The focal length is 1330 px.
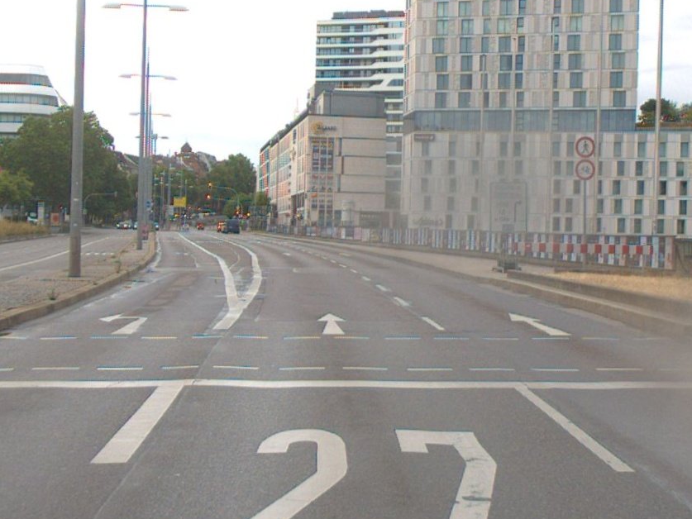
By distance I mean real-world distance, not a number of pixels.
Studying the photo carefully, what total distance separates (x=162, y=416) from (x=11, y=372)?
394 cm

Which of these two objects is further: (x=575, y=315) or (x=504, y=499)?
(x=575, y=315)

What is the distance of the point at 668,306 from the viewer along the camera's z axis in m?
21.7

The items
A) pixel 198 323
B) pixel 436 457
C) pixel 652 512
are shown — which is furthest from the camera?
pixel 198 323

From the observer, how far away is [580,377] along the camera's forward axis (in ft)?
45.3

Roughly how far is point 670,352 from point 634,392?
4098 millimetres

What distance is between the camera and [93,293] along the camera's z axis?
29.2 m

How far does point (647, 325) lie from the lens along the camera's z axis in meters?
21.1

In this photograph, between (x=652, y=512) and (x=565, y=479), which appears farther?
(x=565, y=479)

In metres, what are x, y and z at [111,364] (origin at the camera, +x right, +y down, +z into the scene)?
(-2.64, 1.12, 15.08)

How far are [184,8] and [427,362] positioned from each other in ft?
191

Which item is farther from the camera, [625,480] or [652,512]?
[625,480]

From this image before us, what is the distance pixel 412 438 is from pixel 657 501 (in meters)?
2.53

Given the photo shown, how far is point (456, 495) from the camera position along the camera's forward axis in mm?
7636

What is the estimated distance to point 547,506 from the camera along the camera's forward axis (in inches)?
294

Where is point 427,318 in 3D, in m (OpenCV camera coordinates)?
(1.36, 0.94, 22.46)

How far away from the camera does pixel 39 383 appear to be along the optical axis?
1333 cm

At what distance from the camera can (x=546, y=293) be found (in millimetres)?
29673

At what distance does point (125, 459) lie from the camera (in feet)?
29.0

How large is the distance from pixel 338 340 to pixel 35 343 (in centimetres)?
401

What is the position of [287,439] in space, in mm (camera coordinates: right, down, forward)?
(-421, 1242, 9701)

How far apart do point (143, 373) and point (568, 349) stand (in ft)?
18.1

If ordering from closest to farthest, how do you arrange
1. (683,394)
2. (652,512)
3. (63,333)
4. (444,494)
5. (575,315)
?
(652,512), (444,494), (683,394), (63,333), (575,315)
